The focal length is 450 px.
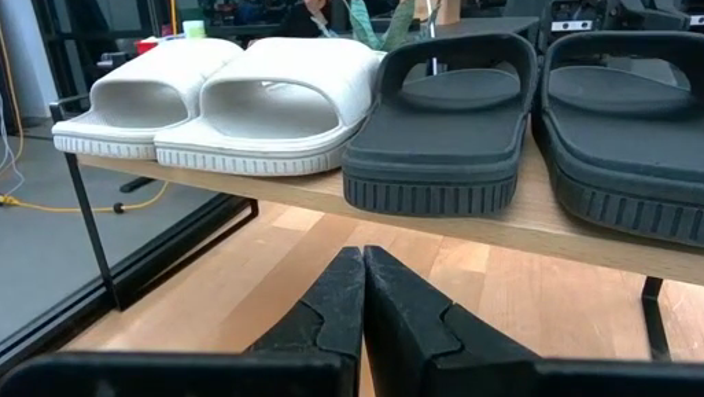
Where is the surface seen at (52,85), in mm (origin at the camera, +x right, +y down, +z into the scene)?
(-3016, -1135, 4231)

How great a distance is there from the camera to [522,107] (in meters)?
0.249

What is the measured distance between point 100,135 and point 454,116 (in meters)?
0.222

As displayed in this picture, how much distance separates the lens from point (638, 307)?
1.212ft

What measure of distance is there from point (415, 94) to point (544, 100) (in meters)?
0.085

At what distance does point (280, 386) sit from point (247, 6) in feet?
12.435

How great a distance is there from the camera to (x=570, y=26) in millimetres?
516

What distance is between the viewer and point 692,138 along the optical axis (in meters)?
0.214

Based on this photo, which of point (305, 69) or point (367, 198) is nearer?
point (367, 198)

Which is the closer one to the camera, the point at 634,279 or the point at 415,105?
the point at 415,105

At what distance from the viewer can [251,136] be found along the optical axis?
258 millimetres

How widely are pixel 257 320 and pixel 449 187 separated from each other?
23.9 centimetres

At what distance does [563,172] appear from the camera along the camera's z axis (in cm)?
18.6

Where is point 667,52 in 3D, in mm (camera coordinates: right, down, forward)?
(177, -82, 258)

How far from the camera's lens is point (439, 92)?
303 mm

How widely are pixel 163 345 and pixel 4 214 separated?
2991mm

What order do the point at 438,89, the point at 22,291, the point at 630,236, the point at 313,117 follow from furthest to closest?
1. the point at 22,291
2. the point at 438,89
3. the point at 313,117
4. the point at 630,236

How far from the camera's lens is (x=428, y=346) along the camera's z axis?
62mm

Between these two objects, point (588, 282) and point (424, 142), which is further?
point (588, 282)

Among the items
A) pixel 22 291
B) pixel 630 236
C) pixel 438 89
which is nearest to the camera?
pixel 630 236

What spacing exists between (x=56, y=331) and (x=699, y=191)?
422 mm

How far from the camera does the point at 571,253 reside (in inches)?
7.40

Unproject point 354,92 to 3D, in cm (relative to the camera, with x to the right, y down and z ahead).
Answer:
(0.1, -6.1, 25.5)
